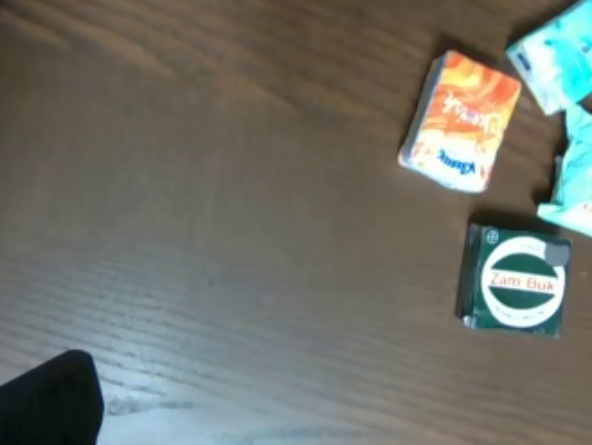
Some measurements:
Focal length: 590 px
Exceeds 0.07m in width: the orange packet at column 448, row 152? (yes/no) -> No.
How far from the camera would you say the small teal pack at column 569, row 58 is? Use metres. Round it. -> It's roughly 0.37m from the lens.
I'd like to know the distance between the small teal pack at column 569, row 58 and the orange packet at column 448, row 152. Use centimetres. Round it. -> Looks like 10cm.
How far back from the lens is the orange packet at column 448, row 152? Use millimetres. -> That's 349mm.
